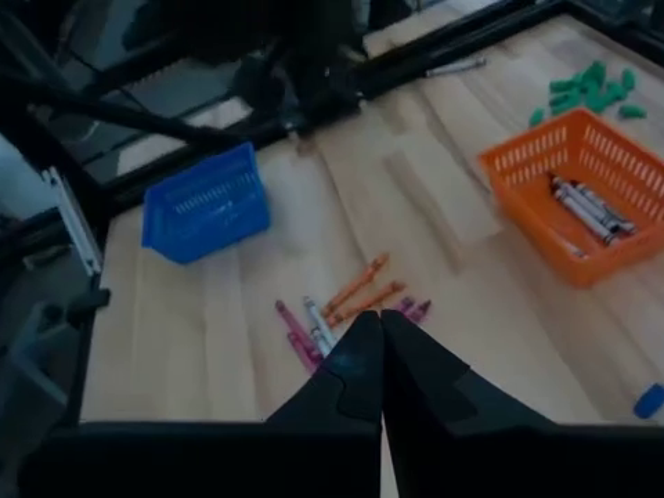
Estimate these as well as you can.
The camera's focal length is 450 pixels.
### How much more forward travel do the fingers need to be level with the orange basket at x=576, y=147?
35.1 cm

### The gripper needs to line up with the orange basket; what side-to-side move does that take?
22.7 cm right

